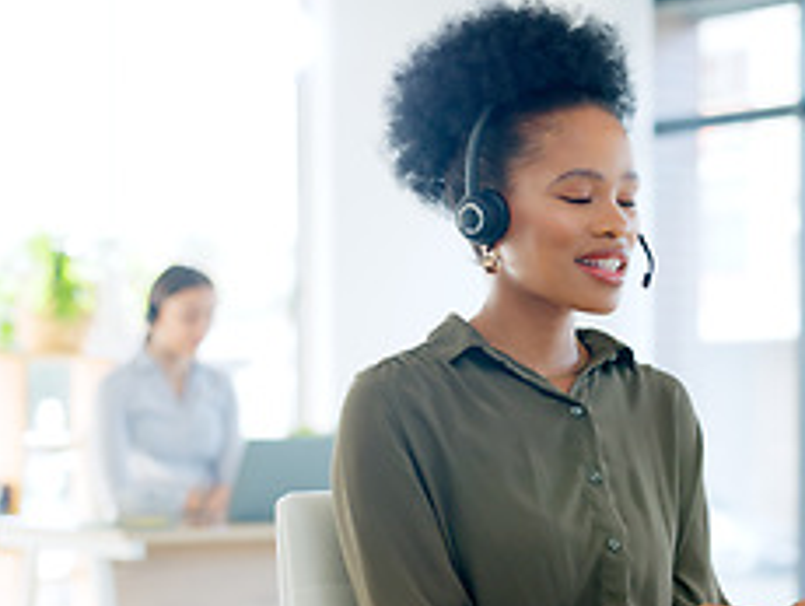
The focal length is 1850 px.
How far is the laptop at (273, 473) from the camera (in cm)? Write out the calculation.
Opposite edges: (233, 483), (330, 483)
Physical size ~ 20.6 cm
Size in pixels = 330 - 233 = 97 px
Distance from the camera = focal length * physical size / size in pixels = 1850 * 20.6 / 97 = 392.9 cm
